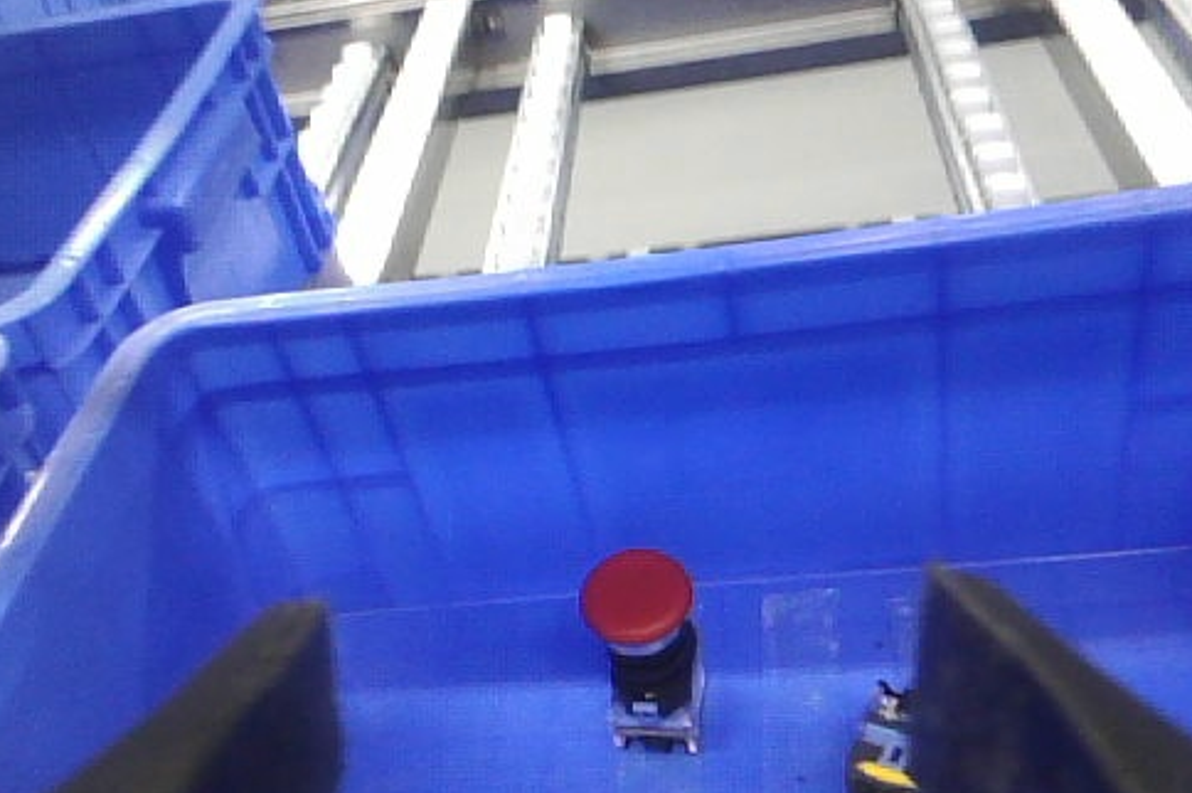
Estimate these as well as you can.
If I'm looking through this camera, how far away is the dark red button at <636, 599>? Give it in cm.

40.1 cm

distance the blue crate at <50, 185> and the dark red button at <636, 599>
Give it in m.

0.546 m

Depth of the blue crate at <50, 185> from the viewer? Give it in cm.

76.5 cm

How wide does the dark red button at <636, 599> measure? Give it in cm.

3.7 cm

